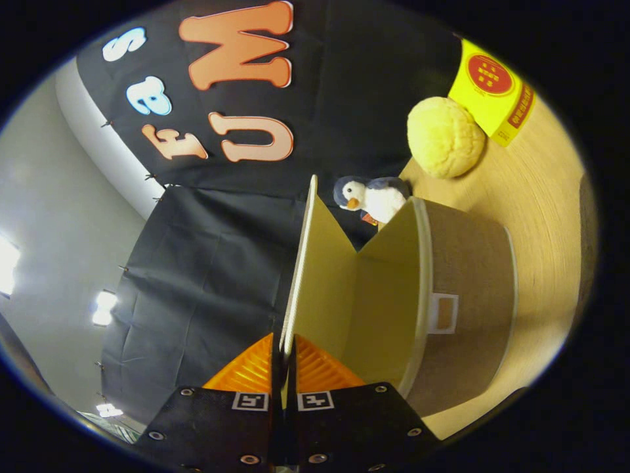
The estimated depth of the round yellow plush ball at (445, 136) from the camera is 25.1 cm.
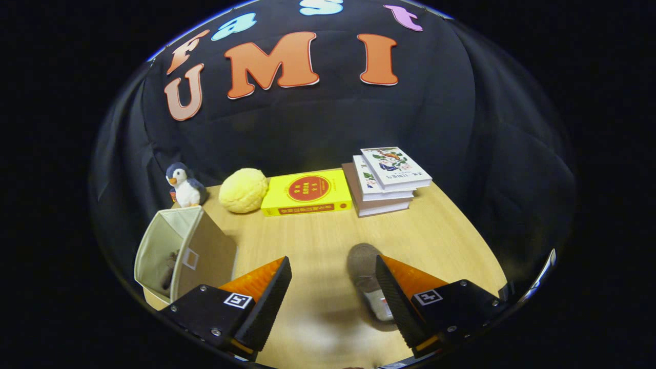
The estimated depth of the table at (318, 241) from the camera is 38.2 cm.
